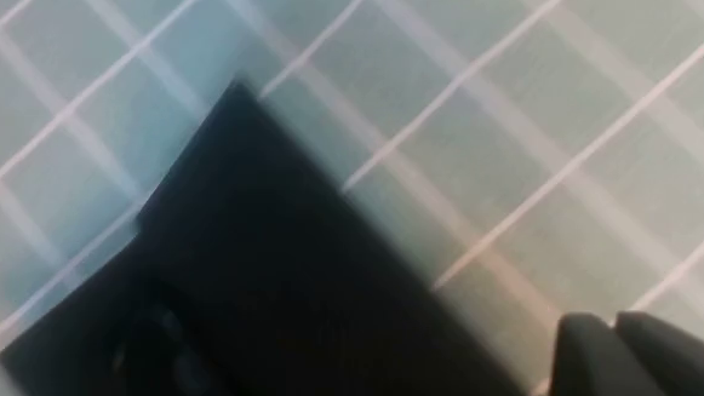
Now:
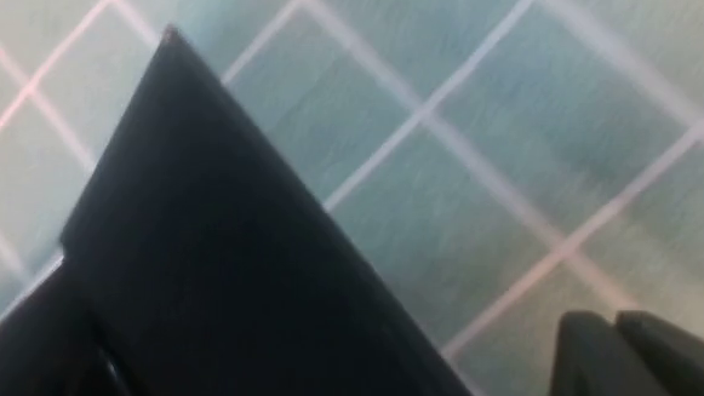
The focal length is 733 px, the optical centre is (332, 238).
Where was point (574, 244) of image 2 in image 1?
[491, 244]
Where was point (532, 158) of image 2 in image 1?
[461, 183]
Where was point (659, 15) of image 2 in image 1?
[548, 89]
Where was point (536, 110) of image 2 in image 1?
[464, 149]
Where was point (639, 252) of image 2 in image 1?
[534, 251]
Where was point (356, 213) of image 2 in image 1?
hidden
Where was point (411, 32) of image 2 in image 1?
[373, 86]
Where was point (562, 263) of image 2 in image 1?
[482, 258]
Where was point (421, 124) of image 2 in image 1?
[380, 154]
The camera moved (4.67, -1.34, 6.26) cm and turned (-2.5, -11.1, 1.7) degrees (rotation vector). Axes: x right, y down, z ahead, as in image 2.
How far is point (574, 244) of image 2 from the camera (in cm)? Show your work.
Match in image 1: (491, 244)
Lens distortion: small
With the camera's turn undone = (491, 244) rotated by (2.5, 11.1, -1.7) degrees = (648, 204)
Parallax in x = 648 - 574 = 74 px
Pixels from centre = 648 - 332 = 316 px
Depth = (focal length * move right - pixels from centre * move ahead) / parallax = (733 * 4.67 - 316 * 6.26) / 74 = (3423.11 - 1978.16) / 74 = 1444.95 / 74 = 19.5 cm
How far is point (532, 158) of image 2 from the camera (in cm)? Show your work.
Match in image 1: (461, 183)
Lens distortion: small
With the camera's turn undone = (461, 183) rotated by (2.5, 11.1, -1.7) degrees = (613, 140)
Parallax in x = 613 - 532 = 81 px
Pixels from centre = 613 - 332 = 281 px
Depth = (focal length * move right - pixels from centre * move ahead) / parallax = (733 * 4.67 - 281 * 6.26) / 81 = (3423.11 - 1759.06) / 81 = 1664.05 / 81 = 20.5 cm
